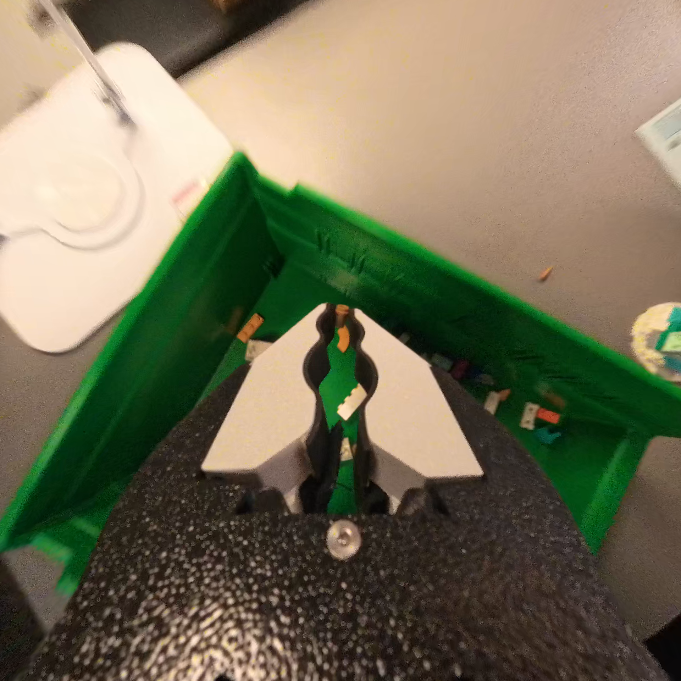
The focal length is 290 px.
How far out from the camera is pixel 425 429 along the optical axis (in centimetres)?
7.4

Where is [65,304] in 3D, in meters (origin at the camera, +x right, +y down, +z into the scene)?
(-0.220, -0.029, 0.229)

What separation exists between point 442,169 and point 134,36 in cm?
28.7

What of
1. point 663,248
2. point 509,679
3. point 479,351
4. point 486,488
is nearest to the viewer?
point 509,679

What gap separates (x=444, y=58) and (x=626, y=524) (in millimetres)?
415

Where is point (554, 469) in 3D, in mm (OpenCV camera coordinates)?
(161, 97, 215)

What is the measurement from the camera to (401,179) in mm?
243

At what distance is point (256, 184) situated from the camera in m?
0.150

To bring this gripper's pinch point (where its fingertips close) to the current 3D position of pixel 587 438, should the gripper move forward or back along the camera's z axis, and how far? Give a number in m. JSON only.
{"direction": "forward", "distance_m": 0.052}

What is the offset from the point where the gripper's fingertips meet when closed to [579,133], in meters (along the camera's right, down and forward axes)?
(0.206, -0.163, 0.094)

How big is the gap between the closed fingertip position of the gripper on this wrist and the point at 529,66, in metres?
0.295

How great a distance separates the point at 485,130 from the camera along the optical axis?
24.6cm

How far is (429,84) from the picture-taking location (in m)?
0.247

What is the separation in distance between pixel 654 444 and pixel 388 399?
289 mm

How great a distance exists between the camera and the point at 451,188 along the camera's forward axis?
243mm

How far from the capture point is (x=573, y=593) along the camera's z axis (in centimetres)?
4.7

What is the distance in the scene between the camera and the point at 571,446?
21.2cm

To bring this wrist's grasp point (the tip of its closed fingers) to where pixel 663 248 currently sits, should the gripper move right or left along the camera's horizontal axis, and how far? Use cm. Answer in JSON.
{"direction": "right", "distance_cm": 27.3}

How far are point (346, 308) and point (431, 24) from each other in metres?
0.290

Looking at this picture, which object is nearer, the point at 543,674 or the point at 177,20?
the point at 543,674

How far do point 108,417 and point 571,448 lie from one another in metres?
0.301

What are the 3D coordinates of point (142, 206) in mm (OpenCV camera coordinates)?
(-162, -110, 234)

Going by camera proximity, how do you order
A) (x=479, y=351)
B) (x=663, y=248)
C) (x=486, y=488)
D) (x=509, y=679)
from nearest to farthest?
(x=509, y=679)
(x=486, y=488)
(x=479, y=351)
(x=663, y=248)

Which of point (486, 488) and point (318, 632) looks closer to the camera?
point (318, 632)

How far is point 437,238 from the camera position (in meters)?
0.241

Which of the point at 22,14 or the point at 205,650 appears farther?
the point at 22,14

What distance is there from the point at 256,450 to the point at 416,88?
314mm
